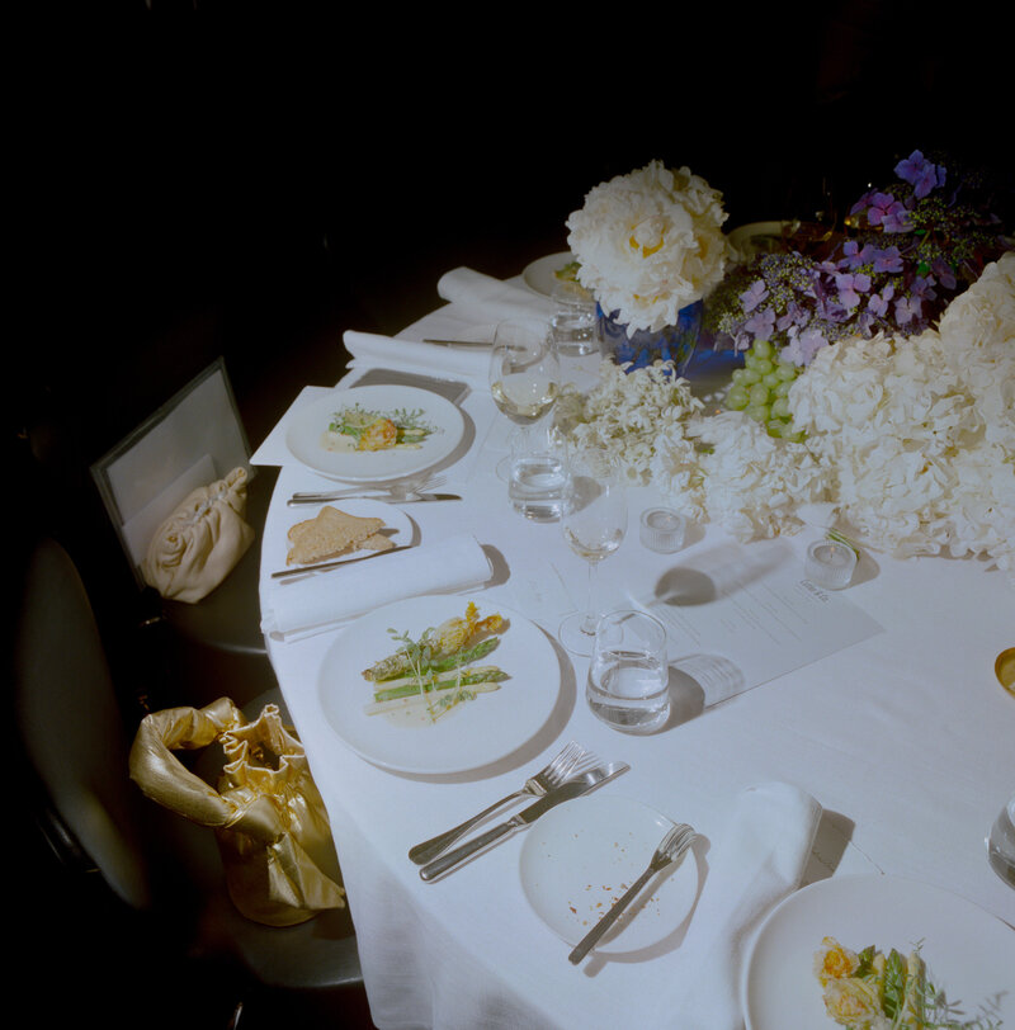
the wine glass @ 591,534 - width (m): 0.07
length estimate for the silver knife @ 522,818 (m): 0.22
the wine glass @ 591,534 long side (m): 0.22
